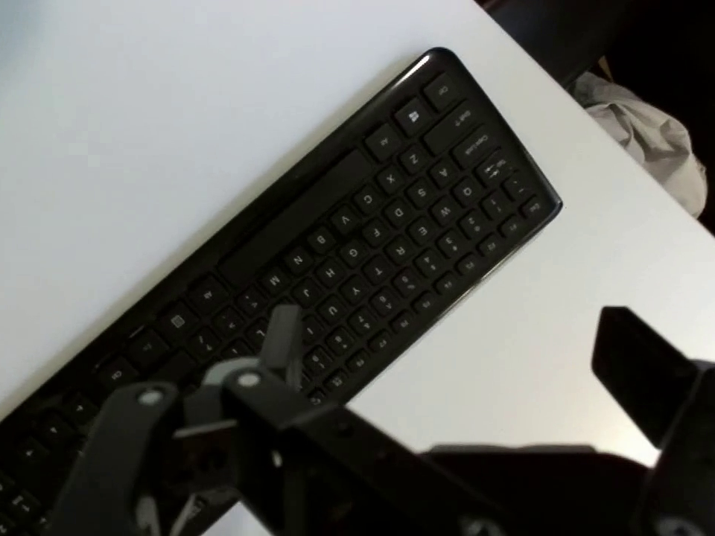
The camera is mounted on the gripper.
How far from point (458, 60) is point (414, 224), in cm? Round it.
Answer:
10 cm
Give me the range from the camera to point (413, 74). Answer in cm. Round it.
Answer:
33 cm
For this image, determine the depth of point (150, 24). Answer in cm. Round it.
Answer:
30 cm
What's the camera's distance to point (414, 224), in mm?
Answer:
344 mm
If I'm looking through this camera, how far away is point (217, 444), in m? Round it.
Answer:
0.11 m
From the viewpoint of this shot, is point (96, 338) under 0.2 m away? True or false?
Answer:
false
